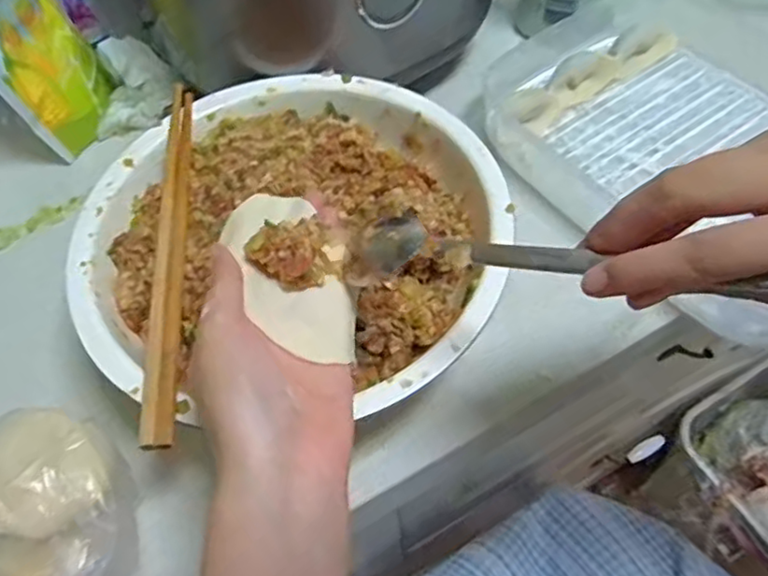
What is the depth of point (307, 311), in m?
0.299
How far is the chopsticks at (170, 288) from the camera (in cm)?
36.5
